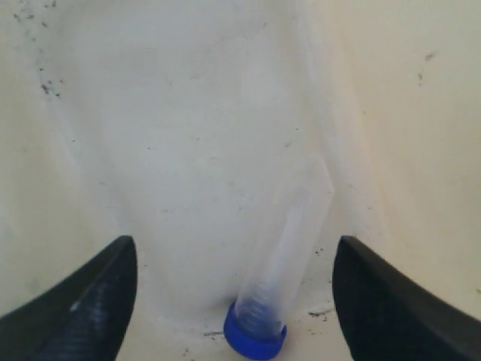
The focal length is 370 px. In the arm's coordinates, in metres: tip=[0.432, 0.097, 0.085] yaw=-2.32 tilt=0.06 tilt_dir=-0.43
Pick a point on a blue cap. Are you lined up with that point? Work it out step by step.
Blue cap: pixel (256, 338)
Spot straight below the gripper: (238, 182)
Error right in the picture ≈ 0.011 m
Error up in the picture ≈ -0.078 m
Picture right, in the arm's axes = (cos(yaw), sin(yaw)) = (cos(-2.32), sin(-2.32)) = (-0.681, -0.732)
Picture up, in the arm's axes = (-sin(yaw), cos(yaw)) = (0.732, -0.681)
Move = error right × picture right + error up × picture up = 0.011 × (-0.681, -0.732) + (-0.078) × (0.732, -0.681) = (-0.065, 0.045) m
Goal = tip + move = (0.432, 0.097) + (-0.065, 0.045) = (0.367, 0.142) m
Distance to move = √((-0.065)² + 0.045²) = 0.079 m
Lined up (within 0.02 m)? 0.079 ≥ 0.02, so no
